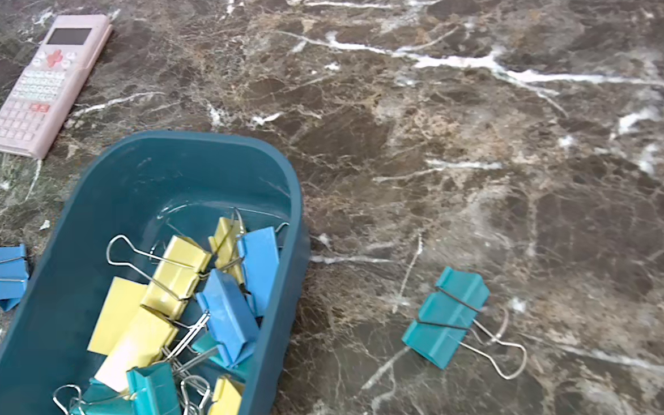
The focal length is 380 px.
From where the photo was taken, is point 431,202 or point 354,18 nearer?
point 431,202

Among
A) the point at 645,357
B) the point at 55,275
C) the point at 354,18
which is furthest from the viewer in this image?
the point at 354,18

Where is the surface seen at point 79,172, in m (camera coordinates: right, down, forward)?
(-0.239, -0.030, 0.350)

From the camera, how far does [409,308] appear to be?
234 millimetres

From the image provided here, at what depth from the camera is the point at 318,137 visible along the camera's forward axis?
30.6 cm

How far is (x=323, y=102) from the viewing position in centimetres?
31.9

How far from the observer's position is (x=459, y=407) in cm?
20.5

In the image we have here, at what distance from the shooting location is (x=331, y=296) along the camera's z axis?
0.248 metres

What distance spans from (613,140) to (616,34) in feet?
0.262

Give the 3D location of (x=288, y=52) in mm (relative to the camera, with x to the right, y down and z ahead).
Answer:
(-40, -125, 352)

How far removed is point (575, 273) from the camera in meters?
0.224

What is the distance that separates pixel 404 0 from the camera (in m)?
0.346

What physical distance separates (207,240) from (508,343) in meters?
0.212

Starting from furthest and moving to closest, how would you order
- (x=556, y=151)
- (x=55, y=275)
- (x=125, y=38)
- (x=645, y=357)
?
(x=125, y=38), (x=556, y=151), (x=55, y=275), (x=645, y=357)

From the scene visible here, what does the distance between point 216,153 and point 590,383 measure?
0.245m

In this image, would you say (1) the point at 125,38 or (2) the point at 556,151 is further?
(1) the point at 125,38

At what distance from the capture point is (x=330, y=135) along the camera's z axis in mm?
304

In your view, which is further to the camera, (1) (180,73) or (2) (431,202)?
(1) (180,73)

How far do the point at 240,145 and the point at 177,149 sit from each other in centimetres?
5.5

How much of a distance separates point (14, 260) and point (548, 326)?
40.5cm

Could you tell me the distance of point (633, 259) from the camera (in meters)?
0.221

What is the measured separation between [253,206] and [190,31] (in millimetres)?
215

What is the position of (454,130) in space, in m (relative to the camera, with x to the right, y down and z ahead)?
(0.085, -0.049, 0.281)
